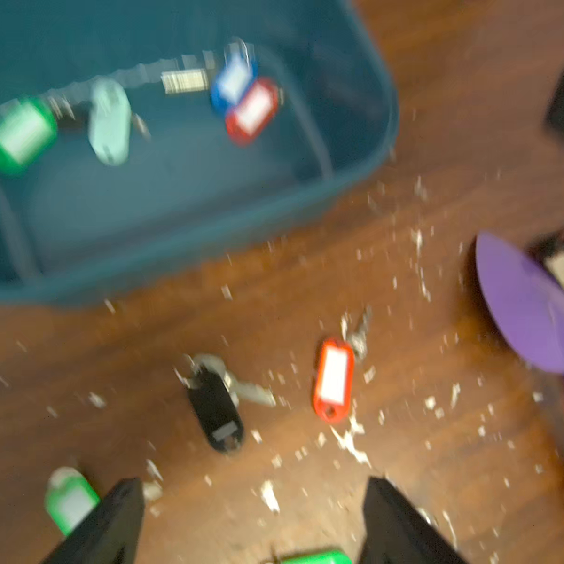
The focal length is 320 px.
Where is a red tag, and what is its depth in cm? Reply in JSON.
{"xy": [254, 112], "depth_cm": 22.6}
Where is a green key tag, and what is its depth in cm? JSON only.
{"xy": [110, 118], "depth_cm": 21.3}
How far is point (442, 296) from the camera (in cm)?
22.3
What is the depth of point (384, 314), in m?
0.215
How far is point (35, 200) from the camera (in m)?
0.199
